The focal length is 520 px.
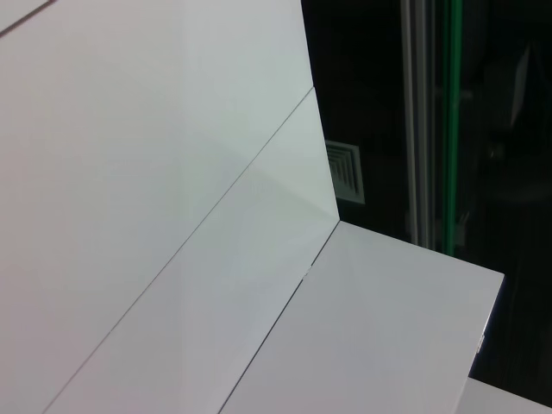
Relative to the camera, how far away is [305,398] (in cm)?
100.4

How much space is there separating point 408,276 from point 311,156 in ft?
1.121

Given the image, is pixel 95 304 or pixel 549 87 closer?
pixel 95 304

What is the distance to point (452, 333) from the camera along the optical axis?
105.4 cm

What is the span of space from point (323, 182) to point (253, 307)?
337 millimetres

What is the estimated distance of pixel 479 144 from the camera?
267.5 centimetres

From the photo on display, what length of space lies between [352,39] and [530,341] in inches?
96.81

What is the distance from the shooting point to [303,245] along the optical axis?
116.9cm

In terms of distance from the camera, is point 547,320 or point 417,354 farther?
point 547,320

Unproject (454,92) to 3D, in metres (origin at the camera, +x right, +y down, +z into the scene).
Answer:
(0.827, -0.528, 2.384)

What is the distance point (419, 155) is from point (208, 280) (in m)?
1.935

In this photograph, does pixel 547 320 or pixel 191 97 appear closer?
pixel 191 97

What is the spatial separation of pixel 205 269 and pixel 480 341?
0.566 m

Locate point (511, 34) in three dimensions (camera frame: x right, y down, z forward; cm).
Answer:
(102.8, -74.6, 225.9)

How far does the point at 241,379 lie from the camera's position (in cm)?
104.3

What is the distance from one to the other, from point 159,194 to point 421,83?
6.301 ft

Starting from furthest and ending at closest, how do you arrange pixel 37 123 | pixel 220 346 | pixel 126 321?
pixel 220 346
pixel 126 321
pixel 37 123

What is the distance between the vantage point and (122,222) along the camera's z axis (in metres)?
0.701

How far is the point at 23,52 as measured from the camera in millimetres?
537

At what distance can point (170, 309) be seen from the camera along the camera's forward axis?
823mm

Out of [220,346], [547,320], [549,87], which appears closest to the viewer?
[220,346]

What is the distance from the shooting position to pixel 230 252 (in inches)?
36.83

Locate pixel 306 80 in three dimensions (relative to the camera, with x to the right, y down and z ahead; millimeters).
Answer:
(72, -255, 1038)
